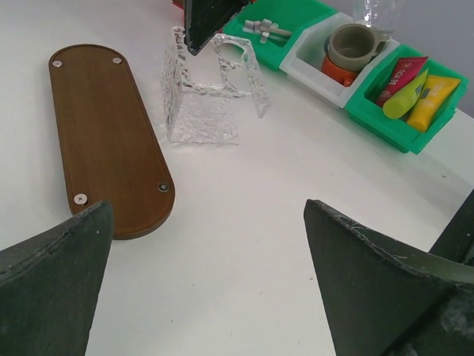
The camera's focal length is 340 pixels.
**Question:** How broad is the wooden tray near <116, 171> in millimeters? No need to be exact.
**Answer:** Approx. 98 millimeters.

**Question:** For this photo, is the wooden tray near <116, 171> or the toothpaste near <410, 64> closer to the camera?
**Answer:** The wooden tray.

